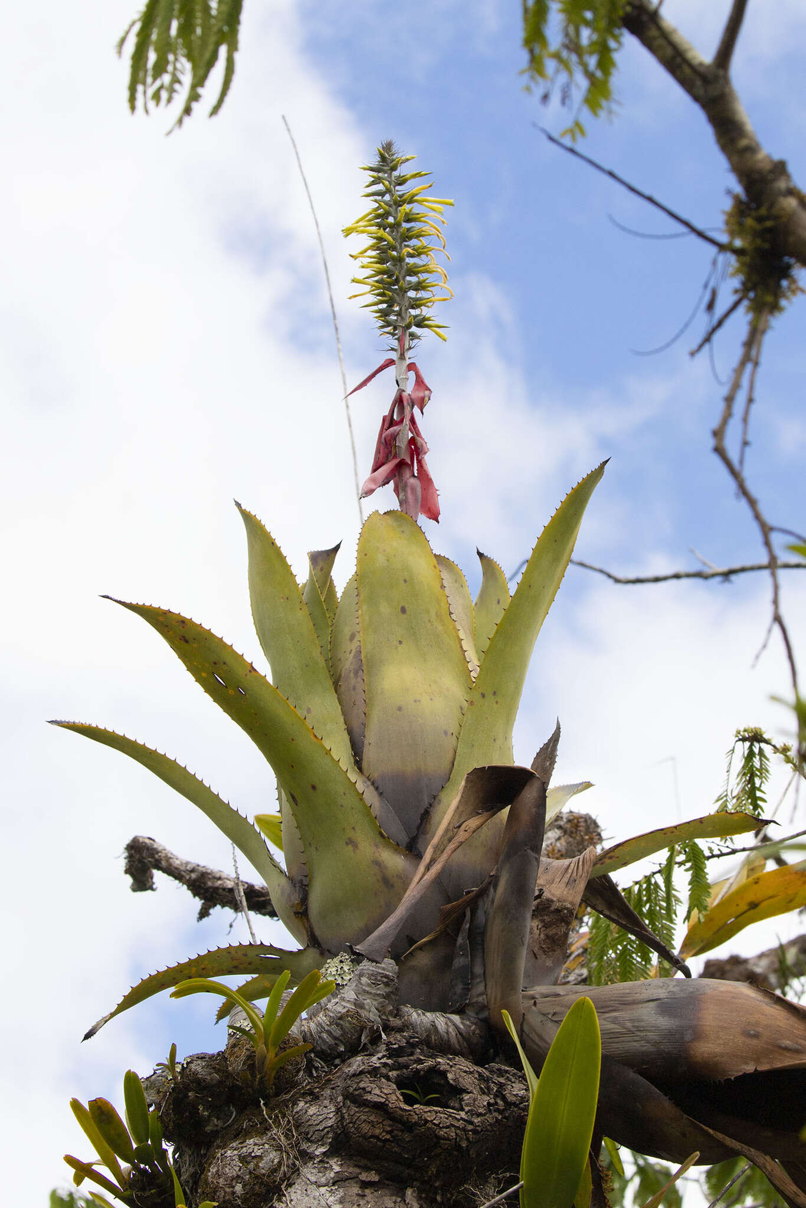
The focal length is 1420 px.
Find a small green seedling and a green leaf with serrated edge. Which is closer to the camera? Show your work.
Small green seedling: at (271, 1017), depth: about 130.0 cm
Green leaf with serrated edge: at (508, 679), depth: about 151.4 cm
Depths: 130.0 < 151.4
Closer to the camera: small green seedling
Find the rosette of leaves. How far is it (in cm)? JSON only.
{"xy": [367, 737], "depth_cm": 151.3}
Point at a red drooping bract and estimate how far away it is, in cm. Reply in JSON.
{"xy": [404, 449], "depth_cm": 168.6}
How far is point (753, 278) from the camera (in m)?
1.40
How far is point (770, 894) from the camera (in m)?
1.60
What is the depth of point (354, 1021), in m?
1.33
